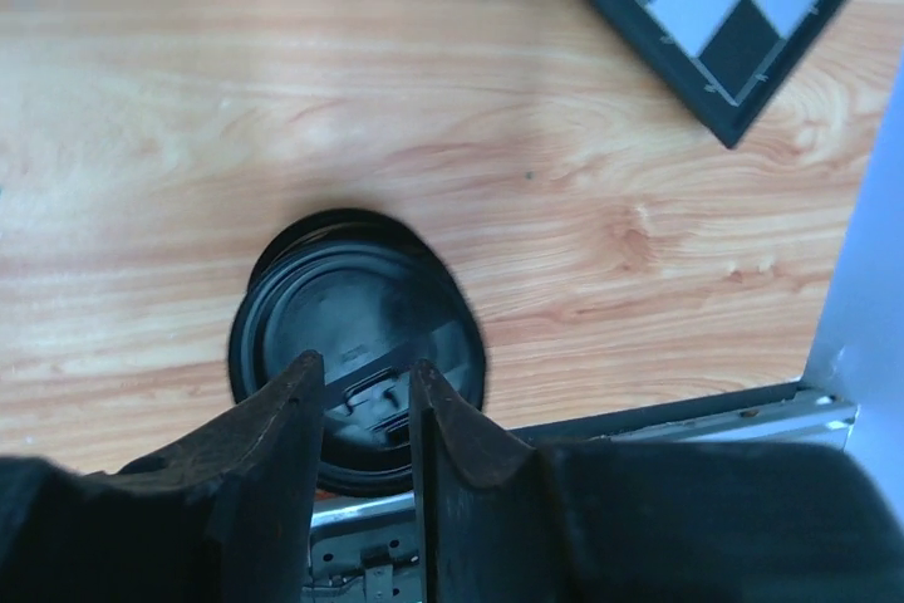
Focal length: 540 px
Distance the end effector must still advance to draw level with the lid at (353, 300)?
=> about 41 millimetres
Tell me if the tool tip is pointed at the lid at (353, 300) with no more than 50 millimetres of miss. Write 1 for yes and 0 for no.
=> 1
